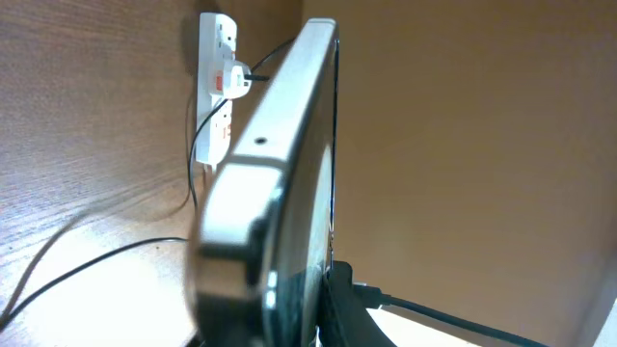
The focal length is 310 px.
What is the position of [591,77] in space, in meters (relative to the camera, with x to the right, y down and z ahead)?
(0.545, -0.187, 0.599)

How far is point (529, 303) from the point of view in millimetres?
722

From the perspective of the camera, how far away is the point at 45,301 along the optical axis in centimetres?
28.4

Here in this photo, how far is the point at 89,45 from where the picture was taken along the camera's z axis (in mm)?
276

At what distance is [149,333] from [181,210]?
178 millimetres

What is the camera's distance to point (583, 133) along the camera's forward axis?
61.5 cm

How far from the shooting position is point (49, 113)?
25.6 cm

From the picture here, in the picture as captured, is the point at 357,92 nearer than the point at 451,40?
No

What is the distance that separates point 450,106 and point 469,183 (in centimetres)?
17.9

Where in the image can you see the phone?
[280, 173]

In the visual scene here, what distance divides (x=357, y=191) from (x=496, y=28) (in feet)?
1.54

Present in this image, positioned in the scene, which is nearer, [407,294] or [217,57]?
[217,57]

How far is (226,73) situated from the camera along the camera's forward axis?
0.40 meters

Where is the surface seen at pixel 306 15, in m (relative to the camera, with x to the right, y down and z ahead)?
(-0.008, -0.394, 0.776)

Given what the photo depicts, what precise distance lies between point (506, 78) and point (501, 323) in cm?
57.9

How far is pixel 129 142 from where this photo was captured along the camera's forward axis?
1.118ft

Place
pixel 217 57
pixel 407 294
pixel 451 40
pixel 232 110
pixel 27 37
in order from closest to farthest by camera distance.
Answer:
pixel 27 37, pixel 217 57, pixel 232 110, pixel 451 40, pixel 407 294

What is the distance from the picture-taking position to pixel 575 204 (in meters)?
0.64
